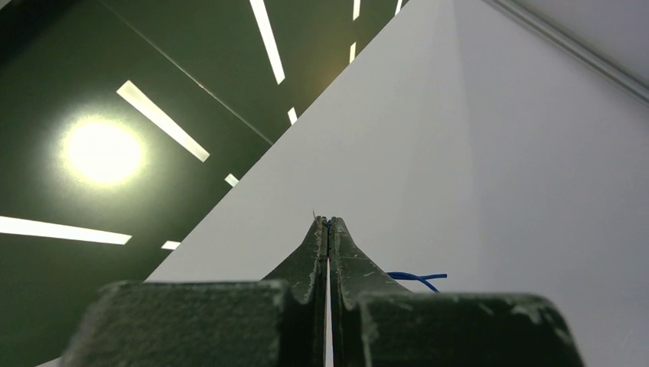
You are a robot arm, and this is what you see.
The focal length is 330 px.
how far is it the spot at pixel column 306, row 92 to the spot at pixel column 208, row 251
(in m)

2.8 m.

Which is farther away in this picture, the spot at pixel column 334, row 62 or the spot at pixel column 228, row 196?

The spot at pixel column 334, row 62.

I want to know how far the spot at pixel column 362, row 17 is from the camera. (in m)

3.3 m.

